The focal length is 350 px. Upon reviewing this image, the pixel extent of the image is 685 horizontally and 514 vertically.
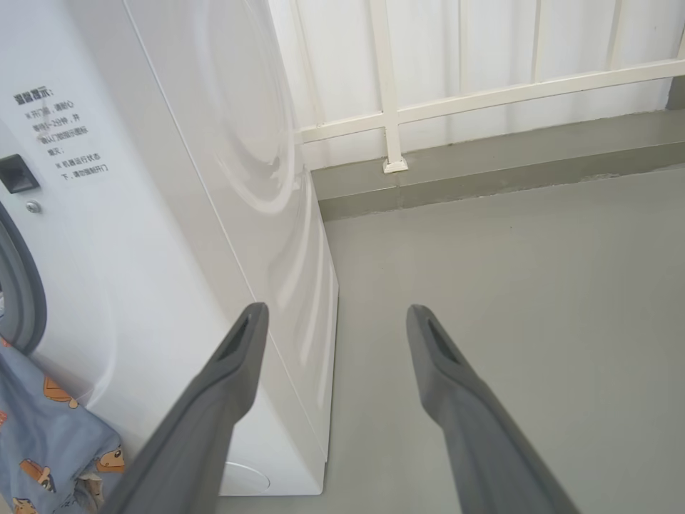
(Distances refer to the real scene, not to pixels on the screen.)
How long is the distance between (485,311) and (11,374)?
650 millimetres

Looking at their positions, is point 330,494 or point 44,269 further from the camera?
point 330,494

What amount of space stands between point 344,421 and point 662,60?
1166 mm

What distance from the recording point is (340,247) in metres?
0.899

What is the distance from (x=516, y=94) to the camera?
0.888 metres

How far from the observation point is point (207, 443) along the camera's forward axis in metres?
0.060

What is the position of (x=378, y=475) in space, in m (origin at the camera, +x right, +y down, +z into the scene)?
(0.045, 0.279, 0.446)

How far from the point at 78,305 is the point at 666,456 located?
2.053 ft

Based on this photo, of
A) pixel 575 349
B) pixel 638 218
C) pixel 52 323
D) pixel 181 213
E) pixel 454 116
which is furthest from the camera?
pixel 454 116

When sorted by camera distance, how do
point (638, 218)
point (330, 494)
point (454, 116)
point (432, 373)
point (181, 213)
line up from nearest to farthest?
point (432, 373) → point (181, 213) → point (330, 494) → point (638, 218) → point (454, 116)

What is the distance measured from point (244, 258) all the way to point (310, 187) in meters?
0.346

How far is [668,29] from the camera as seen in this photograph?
2.791 ft

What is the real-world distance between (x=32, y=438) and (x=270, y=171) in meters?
0.336

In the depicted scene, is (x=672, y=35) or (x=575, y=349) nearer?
(x=575, y=349)

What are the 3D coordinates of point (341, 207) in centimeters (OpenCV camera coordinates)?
(-0.5, -13.8, 98.7)

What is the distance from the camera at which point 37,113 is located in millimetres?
159

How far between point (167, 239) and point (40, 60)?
10.2 cm

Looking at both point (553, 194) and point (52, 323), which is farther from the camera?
point (553, 194)

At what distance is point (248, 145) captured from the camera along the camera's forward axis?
0.326 m

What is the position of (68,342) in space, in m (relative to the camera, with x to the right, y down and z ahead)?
(-0.238, 0.074, 0.288)

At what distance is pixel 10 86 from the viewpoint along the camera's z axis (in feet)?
0.498

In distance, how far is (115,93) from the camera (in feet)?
0.531

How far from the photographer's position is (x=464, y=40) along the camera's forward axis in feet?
2.839
